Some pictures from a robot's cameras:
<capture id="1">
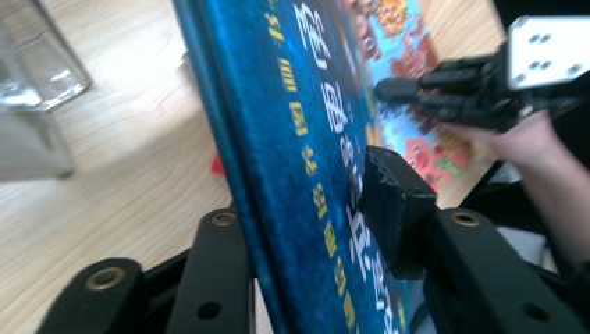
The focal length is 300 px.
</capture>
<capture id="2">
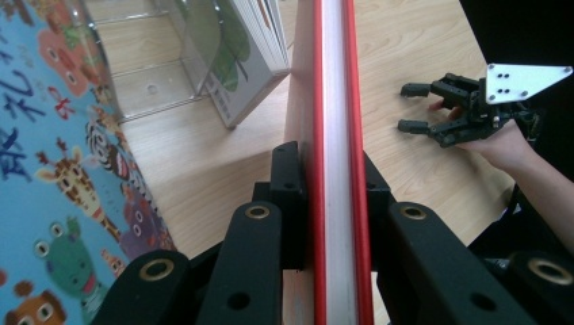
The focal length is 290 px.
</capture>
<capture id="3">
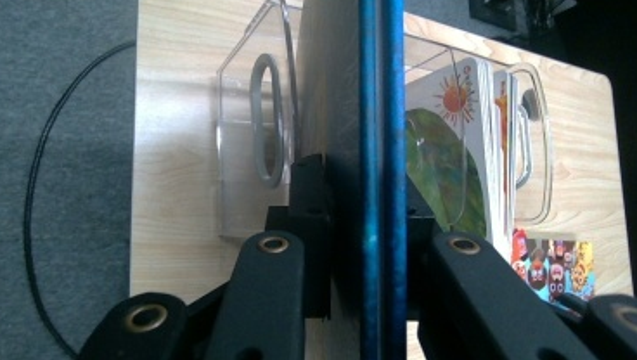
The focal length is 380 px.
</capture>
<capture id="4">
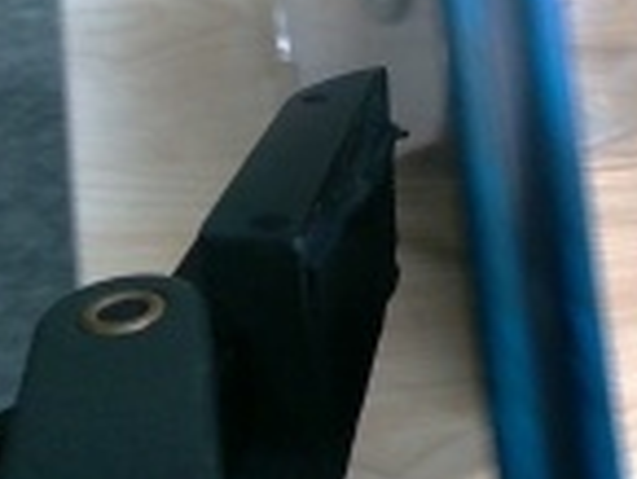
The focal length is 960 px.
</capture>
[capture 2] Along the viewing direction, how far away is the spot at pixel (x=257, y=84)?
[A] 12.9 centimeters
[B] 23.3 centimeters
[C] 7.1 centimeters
B
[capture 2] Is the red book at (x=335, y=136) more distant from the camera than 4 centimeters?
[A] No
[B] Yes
B
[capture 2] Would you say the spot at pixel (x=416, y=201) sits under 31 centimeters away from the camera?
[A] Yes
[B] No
B
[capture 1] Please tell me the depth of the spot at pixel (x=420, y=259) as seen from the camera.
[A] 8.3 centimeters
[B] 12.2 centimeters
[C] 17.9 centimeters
A
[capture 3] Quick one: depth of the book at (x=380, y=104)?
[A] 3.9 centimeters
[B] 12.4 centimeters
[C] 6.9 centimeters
C
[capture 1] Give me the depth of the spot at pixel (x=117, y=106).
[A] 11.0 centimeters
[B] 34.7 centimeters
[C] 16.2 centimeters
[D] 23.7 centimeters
D
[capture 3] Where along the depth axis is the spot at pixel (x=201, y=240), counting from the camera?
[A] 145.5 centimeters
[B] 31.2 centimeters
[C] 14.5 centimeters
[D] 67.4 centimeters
B
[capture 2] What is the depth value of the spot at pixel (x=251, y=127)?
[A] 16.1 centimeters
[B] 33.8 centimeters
B
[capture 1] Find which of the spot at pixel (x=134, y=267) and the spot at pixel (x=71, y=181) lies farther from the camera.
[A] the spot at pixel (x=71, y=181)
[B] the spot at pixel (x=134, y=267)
A
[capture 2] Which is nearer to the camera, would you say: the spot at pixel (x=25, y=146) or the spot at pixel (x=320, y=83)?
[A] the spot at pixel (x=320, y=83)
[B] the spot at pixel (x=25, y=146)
A
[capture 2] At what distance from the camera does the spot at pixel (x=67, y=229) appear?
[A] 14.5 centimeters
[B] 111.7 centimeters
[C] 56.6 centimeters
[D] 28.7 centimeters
A
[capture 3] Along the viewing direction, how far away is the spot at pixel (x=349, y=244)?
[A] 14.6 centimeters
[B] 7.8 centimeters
B
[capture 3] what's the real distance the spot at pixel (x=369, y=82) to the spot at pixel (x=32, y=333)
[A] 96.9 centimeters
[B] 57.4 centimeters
A
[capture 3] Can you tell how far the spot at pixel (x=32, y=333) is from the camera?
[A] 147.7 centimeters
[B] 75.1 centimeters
B
